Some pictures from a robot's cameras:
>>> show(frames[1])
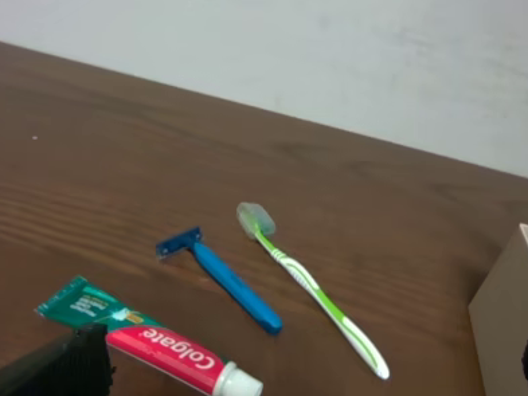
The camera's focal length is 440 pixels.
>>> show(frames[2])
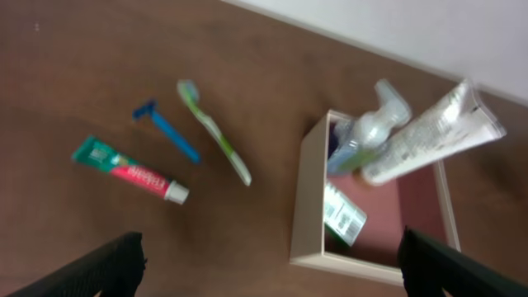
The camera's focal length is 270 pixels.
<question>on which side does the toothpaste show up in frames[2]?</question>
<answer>Left</answer>
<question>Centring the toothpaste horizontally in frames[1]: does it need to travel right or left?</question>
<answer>Right</answer>
